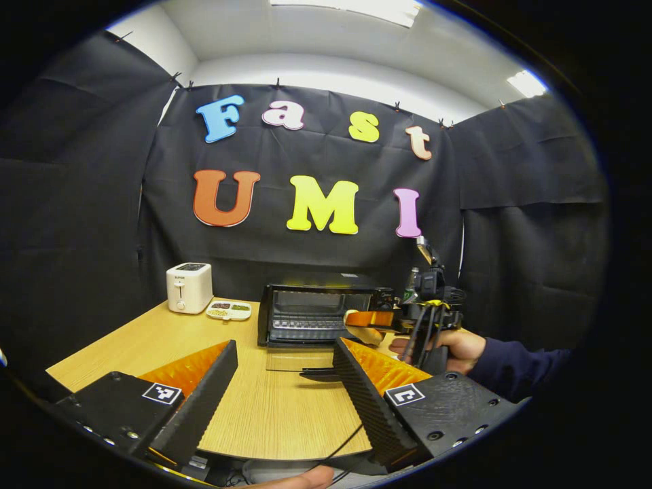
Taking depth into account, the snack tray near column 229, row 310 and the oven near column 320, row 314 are 28.8 cm apart.
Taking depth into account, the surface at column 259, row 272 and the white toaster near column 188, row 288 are 36.1 cm apart.
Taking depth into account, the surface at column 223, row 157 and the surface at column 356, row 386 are 105.7 cm apart.
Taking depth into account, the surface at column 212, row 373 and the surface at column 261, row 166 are 98.5 cm apart.
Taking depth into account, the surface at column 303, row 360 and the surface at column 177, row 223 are 79.9 cm apart.
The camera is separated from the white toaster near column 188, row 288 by 53.1 cm.
